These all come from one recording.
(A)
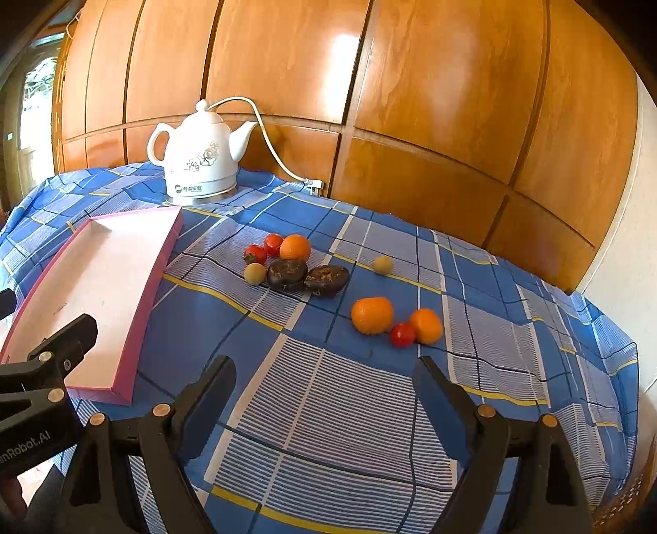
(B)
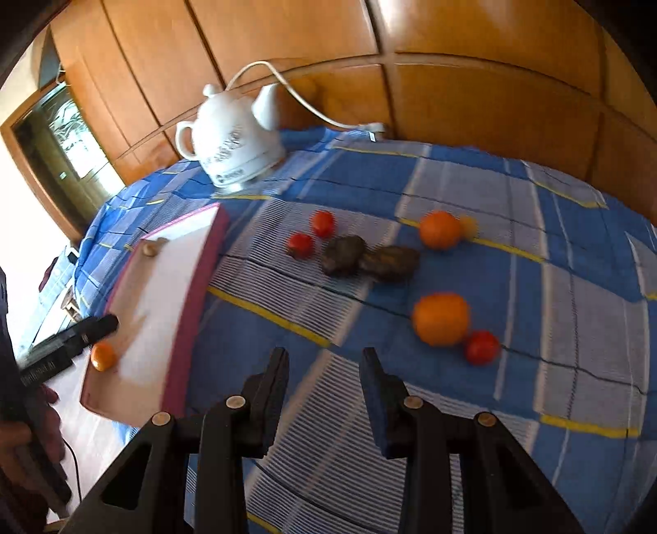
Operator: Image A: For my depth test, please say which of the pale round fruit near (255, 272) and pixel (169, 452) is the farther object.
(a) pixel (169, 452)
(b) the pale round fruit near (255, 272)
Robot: b
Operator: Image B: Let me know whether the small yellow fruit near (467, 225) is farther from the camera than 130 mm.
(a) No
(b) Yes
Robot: b
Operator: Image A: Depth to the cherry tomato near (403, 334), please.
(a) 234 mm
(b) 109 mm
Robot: a
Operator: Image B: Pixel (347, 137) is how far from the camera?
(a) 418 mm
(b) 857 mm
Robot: a
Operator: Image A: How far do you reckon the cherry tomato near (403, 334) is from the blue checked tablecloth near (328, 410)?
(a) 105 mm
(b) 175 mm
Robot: a
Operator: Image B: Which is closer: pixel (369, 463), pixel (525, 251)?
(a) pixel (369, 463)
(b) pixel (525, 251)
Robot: a
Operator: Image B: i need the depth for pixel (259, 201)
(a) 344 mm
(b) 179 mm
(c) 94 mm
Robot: a
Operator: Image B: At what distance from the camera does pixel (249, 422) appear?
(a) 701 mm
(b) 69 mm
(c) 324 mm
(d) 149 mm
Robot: b
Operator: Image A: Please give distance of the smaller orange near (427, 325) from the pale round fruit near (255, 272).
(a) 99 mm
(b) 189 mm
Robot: b
